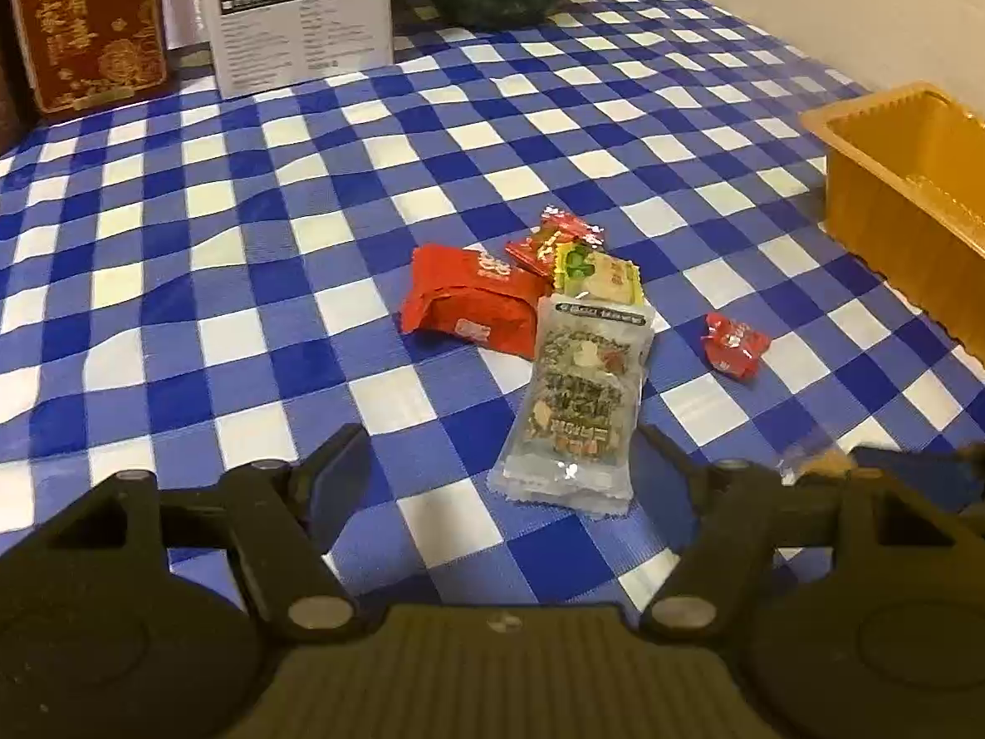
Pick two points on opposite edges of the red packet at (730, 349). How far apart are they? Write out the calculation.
True size ≈ 2.2 cm
Edge pixels: (721, 372), (741, 322)
Size in the image = √((741 − 721)² + (372 − 322)²) = 54 px
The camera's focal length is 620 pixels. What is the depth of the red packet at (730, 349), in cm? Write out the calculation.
Depth = focal length × true size ÷ size in the image = 620 × 2.2 ÷ 54 = 25.3 cm
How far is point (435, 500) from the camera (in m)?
0.20
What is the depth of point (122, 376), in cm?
22.3
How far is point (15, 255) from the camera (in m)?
0.27
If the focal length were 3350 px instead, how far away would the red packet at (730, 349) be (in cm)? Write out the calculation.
Depth = focal length × true size ÷ size in the image = 3350 × 2.2 ÷ 54 = 136.5 cm
